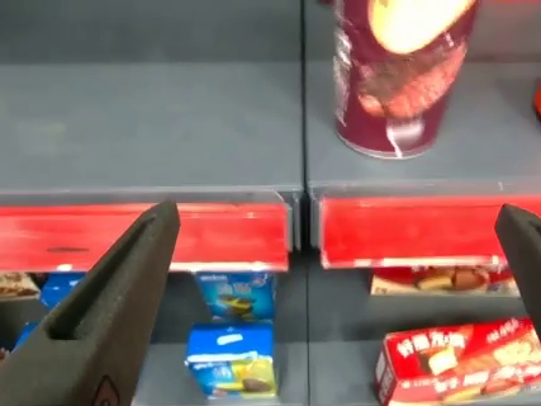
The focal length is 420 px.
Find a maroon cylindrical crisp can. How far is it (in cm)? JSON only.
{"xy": [402, 37], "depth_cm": 18.9}
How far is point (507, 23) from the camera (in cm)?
34.5
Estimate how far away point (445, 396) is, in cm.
50.5
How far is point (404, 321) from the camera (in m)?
0.61
